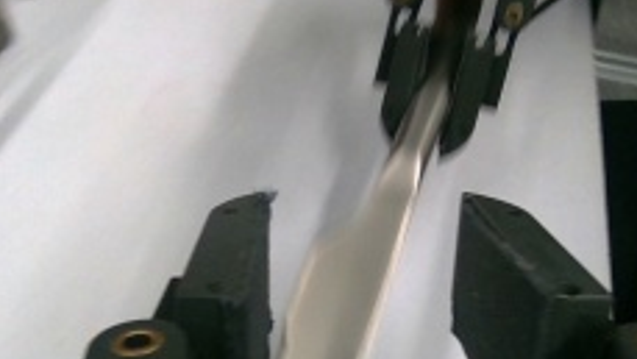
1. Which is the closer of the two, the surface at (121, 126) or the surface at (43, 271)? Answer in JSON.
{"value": "surface at (43, 271)"}
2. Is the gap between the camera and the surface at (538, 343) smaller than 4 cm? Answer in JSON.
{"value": false}
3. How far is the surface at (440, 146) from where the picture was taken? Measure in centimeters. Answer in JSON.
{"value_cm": 20.6}
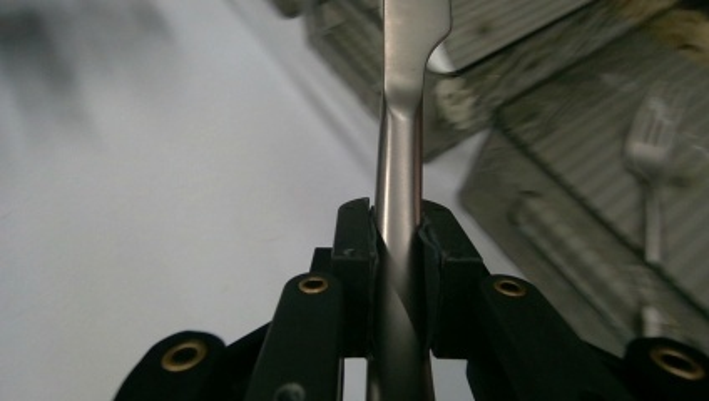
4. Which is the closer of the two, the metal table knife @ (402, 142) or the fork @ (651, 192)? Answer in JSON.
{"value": "metal table knife"}
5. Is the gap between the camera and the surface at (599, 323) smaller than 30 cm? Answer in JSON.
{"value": true}
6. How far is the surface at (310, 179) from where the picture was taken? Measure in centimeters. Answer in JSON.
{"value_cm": 23.3}
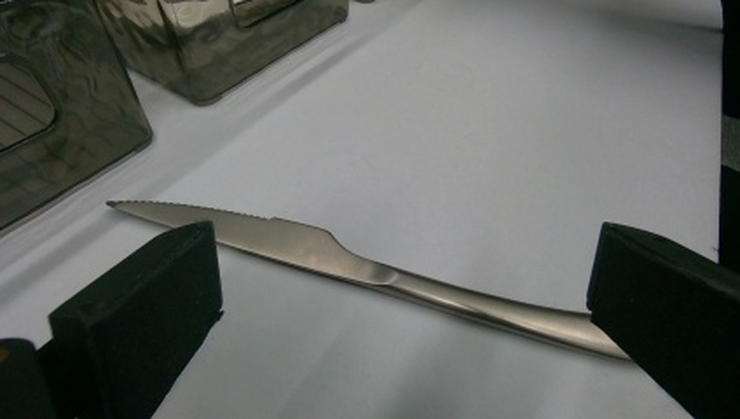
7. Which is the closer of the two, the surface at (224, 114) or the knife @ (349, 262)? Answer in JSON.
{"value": "knife @ (349, 262)"}
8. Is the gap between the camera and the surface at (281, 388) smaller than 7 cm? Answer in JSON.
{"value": false}
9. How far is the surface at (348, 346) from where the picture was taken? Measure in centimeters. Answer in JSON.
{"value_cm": 13.7}
